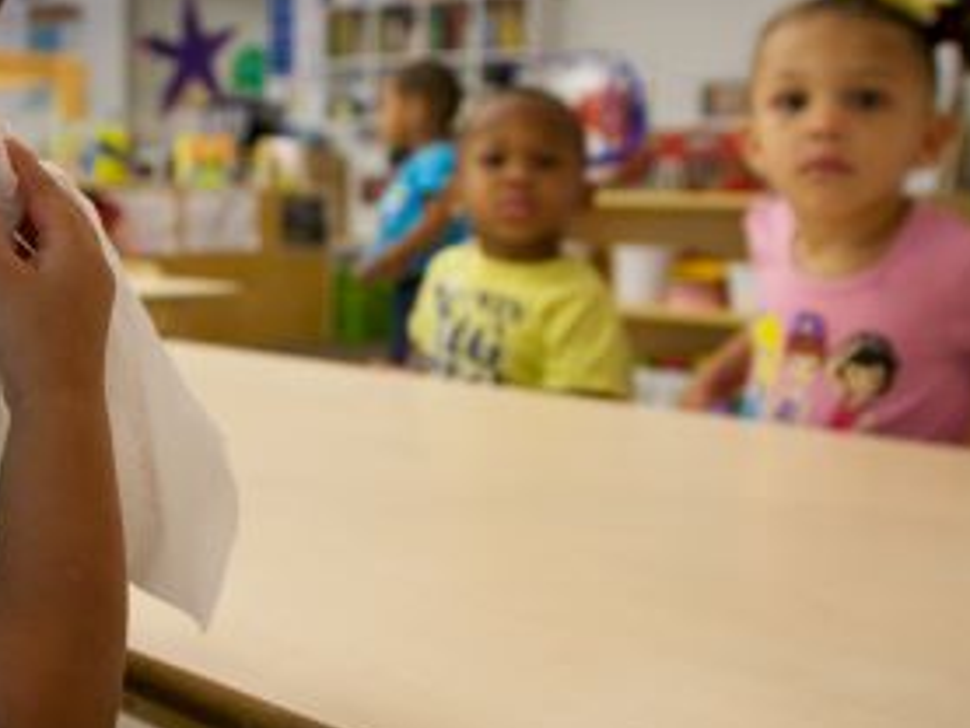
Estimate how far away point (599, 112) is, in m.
3.248
